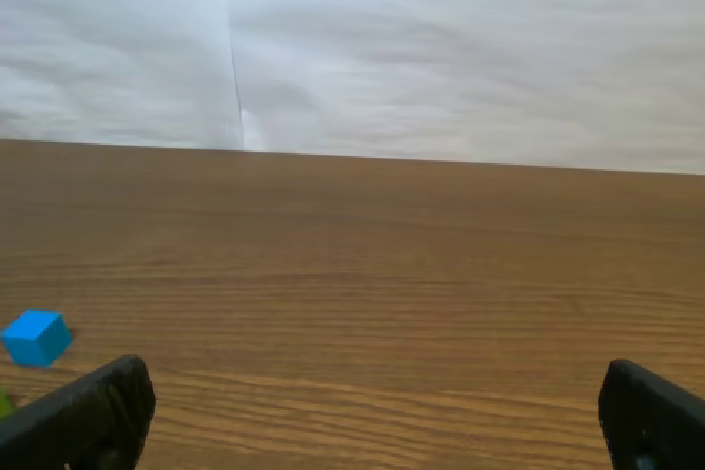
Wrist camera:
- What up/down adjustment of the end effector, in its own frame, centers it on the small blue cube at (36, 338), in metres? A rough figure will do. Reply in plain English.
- The gripper's vertical error to the small blue cube at (36, 338), expressed in its own frame, is 0.13 metres down.
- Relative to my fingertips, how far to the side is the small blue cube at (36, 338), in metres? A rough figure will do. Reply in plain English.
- In the left-right direction, the small blue cube at (36, 338) is displaced from the claw by 0.23 metres left.
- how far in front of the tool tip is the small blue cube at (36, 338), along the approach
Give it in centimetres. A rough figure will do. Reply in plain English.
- For the fingertips to be even with the small blue cube at (36, 338), the arm must advance 16 centimetres.
